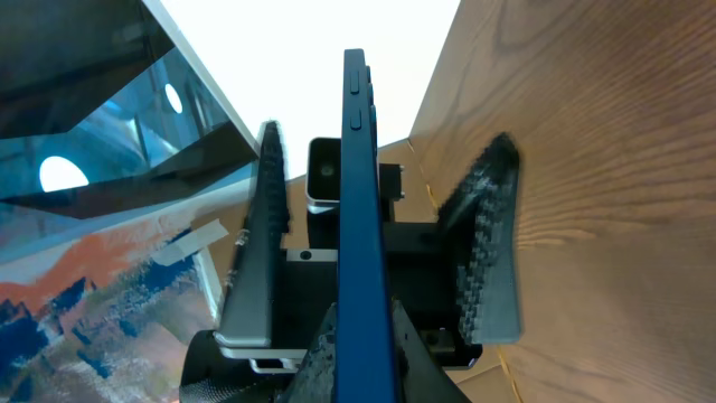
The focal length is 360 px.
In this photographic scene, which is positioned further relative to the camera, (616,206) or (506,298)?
(616,206)

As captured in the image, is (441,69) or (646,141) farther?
(441,69)

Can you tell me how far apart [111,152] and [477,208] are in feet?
2.23

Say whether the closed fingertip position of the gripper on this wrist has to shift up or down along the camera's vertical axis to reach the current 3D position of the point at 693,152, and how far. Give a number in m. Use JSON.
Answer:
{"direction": "up", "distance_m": 0.070}

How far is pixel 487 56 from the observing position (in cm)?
47.8

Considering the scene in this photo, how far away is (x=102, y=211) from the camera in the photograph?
2.674 ft

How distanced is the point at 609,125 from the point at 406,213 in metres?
0.61

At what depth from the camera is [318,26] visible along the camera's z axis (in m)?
0.44

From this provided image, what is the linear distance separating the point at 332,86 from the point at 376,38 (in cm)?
11.1

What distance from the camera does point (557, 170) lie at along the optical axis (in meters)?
0.42

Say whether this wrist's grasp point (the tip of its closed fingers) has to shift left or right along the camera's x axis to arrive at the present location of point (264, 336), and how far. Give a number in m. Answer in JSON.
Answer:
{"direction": "left", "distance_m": 0.032}

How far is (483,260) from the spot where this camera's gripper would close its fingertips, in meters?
0.05

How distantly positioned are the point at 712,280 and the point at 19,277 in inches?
46.44

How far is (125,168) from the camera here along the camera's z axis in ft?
2.24

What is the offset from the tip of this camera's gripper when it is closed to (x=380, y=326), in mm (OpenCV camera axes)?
(5, -11, -28)

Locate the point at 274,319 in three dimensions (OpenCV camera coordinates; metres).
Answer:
(-0.031, 0.047, 0.141)

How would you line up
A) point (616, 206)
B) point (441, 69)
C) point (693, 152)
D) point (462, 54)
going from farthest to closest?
point (441, 69)
point (462, 54)
point (616, 206)
point (693, 152)

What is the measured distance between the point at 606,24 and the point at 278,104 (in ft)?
1.43

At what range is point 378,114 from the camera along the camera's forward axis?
757 mm

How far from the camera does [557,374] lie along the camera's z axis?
60.4 cm

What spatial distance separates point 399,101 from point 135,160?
0.52 metres

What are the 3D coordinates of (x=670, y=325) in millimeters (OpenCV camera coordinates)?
(300, 119, 341)

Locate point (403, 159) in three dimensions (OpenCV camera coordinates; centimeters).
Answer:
(12.7, -10.6, 95.4)

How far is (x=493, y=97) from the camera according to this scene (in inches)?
19.63

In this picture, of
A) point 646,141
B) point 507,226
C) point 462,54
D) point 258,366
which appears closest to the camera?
point 507,226

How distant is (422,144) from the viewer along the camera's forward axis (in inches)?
34.45

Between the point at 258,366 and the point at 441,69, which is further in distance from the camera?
the point at 441,69
